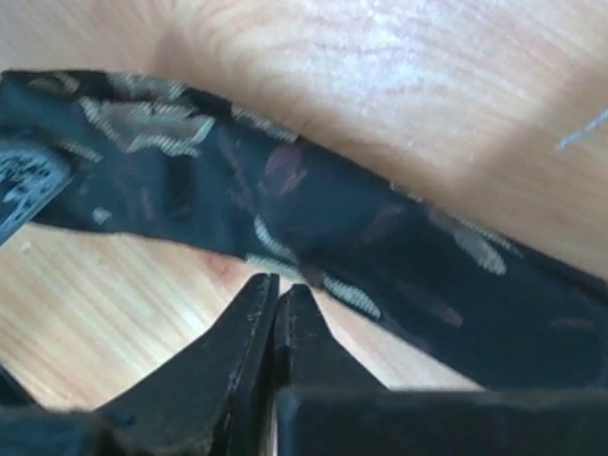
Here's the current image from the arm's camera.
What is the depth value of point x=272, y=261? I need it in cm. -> Approximately 15.7 centimetres
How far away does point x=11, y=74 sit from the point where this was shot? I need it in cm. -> Approximately 13.6 centimetres
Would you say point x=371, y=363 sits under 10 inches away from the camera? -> Yes
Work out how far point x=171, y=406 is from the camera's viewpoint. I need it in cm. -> Approximately 7.8 centimetres
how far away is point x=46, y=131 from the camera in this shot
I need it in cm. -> Approximately 14.2 centimetres
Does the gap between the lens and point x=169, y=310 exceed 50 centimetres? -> No
